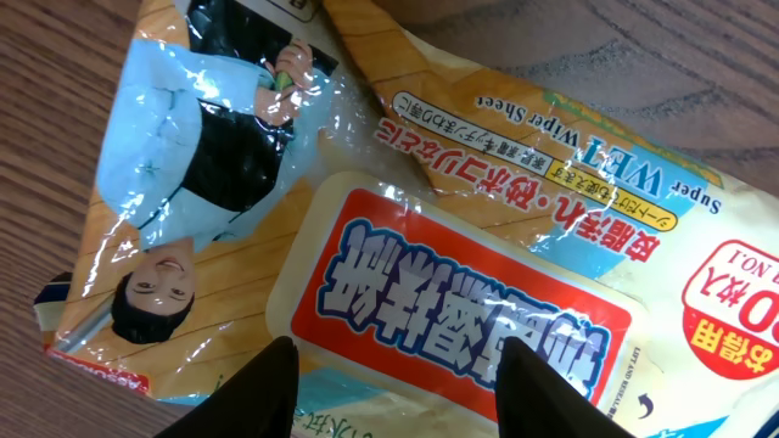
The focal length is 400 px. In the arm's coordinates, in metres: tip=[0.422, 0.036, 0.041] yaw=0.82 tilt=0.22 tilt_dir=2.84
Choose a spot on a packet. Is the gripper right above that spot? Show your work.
Packet: pixel (404, 236)
Going straight down, the gripper lands at: (390, 341)
Offset right in the picture ~ 0.003 m
Offset up in the picture ~ 0.027 m
Picture right, in the arm's axes = (cos(yaw), sin(yaw)) = (cos(0.82), sin(0.82)) = (0.682, 0.731)
Picture up, in the arm's axes = (-sin(yaw), cos(yaw)) = (-0.731, 0.682)
Move = offset right * picture right + offset up * picture up = 0.003 * (0.682, 0.731) + 0.027 * (-0.731, 0.682) = (-0.018, 0.021) m
New position = tip + move = (0.422, 0.036) + (-0.018, 0.021) = (0.404, 0.057) m
Distance to move = sqrt((-0.018)**2 + 0.021**2) = 0.028 m
Lined up (within 0.02 m)? 0.028 >= 0.02, so no
